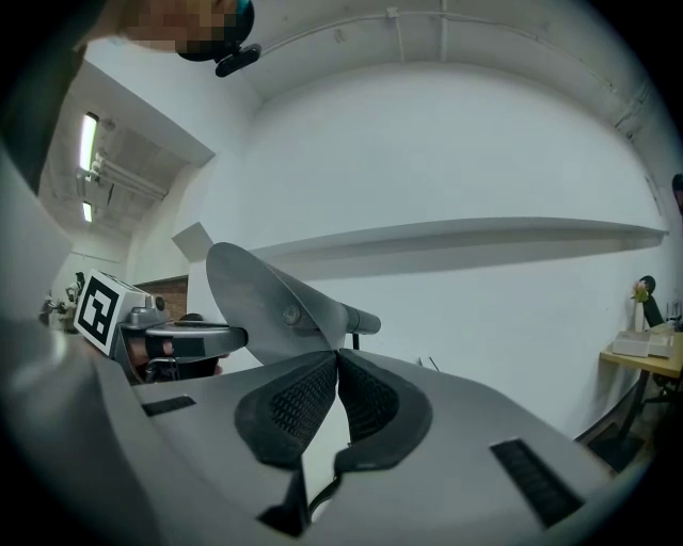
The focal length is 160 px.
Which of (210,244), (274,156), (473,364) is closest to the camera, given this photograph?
(473,364)

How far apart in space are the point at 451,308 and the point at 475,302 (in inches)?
4.29

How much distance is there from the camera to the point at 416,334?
599 mm

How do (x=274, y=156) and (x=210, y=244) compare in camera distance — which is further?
(x=274, y=156)

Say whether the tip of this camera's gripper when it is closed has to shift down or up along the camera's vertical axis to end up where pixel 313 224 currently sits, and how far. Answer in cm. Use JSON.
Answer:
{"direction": "up", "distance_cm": 24.1}

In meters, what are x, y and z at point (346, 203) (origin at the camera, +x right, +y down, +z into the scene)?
(0.015, -0.267, 0.606)

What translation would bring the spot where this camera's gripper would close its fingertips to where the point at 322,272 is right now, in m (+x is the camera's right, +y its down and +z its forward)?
(-0.086, -0.046, 0.654)

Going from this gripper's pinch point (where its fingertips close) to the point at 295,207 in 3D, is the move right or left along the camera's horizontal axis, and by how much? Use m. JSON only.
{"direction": "left", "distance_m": 0.202}

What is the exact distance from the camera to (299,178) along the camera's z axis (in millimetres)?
698

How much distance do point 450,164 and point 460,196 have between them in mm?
158

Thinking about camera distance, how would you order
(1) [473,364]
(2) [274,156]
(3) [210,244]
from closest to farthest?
1. (1) [473,364]
2. (3) [210,244]
3. (2) [274,156]

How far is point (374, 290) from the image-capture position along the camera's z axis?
0.680m

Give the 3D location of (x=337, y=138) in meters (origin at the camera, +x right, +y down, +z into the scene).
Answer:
(-0.023, -0.675, 0.682)

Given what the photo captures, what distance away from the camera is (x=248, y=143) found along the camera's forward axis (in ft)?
3.059

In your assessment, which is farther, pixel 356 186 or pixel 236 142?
pixel 236 142

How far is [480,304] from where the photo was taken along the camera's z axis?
1.779 feet

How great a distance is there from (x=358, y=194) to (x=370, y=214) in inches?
4.21

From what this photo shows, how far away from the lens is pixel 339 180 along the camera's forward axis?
63.1cm

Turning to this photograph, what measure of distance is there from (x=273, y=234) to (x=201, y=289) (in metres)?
0.574

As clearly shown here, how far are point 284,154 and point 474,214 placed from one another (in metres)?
0.973

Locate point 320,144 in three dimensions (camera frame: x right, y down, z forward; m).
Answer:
(-0.112, -0.655, 0.705)

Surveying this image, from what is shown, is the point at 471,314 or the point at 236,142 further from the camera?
the point at 236,142

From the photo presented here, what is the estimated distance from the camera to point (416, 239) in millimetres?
664

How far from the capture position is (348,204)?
601 millimetres

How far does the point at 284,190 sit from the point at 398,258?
0.624 metres

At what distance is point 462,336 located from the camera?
0.543 metres

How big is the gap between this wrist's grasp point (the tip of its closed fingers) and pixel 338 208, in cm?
58.6
